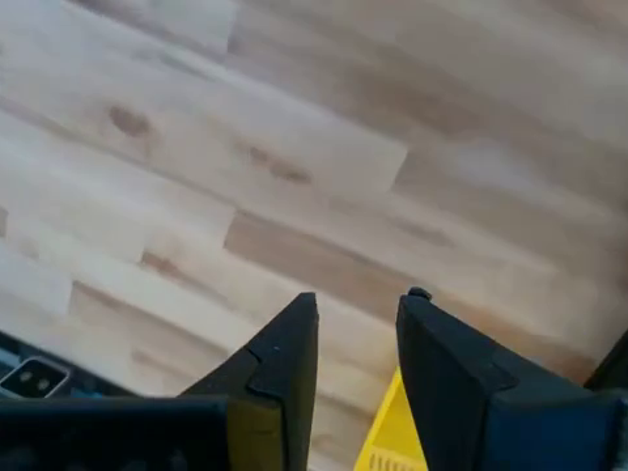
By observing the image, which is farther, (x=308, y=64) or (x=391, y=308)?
(x=391, y=308)

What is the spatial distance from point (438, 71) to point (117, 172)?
254 mm

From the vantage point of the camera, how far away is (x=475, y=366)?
0.07 meters

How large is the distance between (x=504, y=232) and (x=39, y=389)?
0.41 meters

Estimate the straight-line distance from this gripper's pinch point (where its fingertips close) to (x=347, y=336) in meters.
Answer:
0.25

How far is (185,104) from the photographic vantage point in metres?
0.31

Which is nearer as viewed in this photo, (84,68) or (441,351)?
(441,351)

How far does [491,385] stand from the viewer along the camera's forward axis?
0.203 ft

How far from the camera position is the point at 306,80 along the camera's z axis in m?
0.29

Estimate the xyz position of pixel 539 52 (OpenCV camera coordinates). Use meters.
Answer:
(0.142, -0.115, 0.264)

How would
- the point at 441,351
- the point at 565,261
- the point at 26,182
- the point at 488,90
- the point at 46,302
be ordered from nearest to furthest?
the point at 441,351 → the point at 488,90 → the point at 565,261 → the point at 26,182 → the point at 46,302

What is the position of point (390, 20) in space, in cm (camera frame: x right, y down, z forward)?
(4.9, -13.9, 27.3)

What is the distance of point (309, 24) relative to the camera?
0.28m

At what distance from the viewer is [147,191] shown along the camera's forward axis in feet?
1.12

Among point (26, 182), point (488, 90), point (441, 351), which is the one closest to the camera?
point (441, 351)

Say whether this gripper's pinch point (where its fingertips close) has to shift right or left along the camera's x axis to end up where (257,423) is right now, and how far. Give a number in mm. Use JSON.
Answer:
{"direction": "left", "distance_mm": 18}

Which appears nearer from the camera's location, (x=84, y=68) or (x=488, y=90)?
(x=488, y=90)

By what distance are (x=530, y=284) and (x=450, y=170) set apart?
0.348 ft

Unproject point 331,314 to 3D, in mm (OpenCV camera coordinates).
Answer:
(15, 65, 348)

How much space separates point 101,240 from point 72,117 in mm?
101

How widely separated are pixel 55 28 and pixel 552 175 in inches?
14.56

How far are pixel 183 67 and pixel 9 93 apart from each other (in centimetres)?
14.9

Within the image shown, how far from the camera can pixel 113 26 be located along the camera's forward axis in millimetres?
303

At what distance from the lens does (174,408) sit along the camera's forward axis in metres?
0.04

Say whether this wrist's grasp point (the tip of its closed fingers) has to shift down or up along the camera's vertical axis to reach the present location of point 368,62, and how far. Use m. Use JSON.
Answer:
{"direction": "up", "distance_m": 0.135}

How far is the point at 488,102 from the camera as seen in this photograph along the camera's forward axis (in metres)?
0.28

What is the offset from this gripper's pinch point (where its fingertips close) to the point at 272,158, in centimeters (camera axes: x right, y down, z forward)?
(-4.2, -7.6, 20.6)
